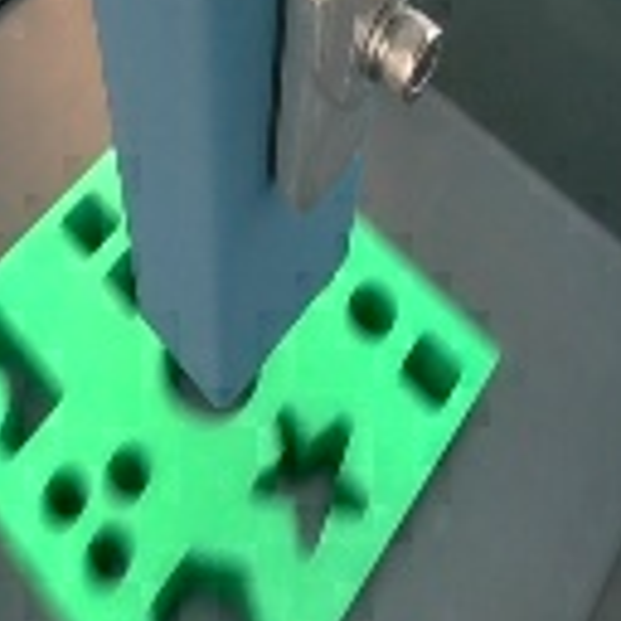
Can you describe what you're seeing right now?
I see a blue-grey gripper part with a metal bolt beside it, in front of a bright green board with cut-out holes of various shapes, on a grey surface.
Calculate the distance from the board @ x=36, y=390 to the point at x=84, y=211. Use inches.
Around 3.3 inches, point to point.
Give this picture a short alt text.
A blue-grey gripper tip over a green shape-sorting board with star, round and square holes.
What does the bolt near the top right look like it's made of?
Shiny metal, perhaps steel
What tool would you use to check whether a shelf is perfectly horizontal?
A spirit level
